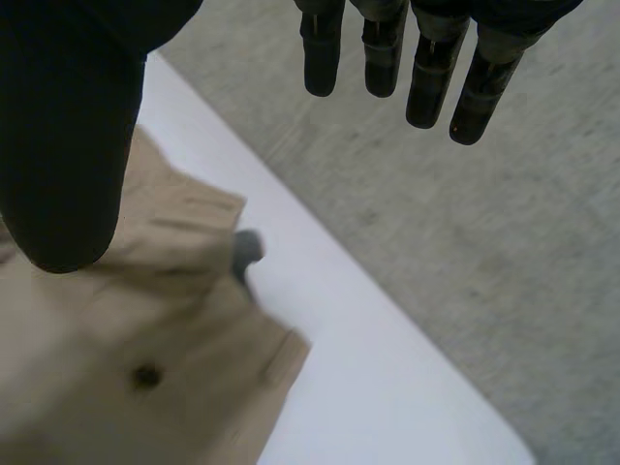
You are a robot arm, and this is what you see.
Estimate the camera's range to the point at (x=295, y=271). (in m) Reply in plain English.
The point at (x=295, y=271) is at a depth of 0.491m.
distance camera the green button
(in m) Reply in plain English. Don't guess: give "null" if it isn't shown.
null
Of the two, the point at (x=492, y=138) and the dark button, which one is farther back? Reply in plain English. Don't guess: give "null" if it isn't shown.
For the point at (x=492, y=138) versus the dark button, the deeper object is the point at (x=492, y=138).
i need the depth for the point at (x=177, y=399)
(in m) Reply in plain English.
Looking through the camera, the point at (x=177, y=399) is about 0.256m away.
